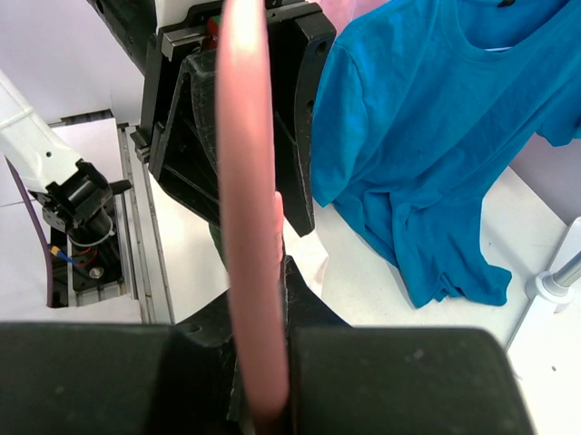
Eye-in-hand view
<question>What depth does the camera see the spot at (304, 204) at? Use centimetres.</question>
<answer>21.3 centimetres, roughly.</answer>
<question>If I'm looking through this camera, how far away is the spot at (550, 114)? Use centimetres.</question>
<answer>It's 53.7 centimetres away.</answer>
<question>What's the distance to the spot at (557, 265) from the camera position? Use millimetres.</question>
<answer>About 576 millimetres from the camera.</answer>
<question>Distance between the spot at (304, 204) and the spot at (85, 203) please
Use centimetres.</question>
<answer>About 38.1 centimetres apart.</answer>
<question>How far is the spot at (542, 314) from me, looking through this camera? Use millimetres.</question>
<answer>Around 516 millimetres.</answer>
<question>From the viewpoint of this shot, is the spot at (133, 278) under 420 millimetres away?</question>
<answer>No.</answer>
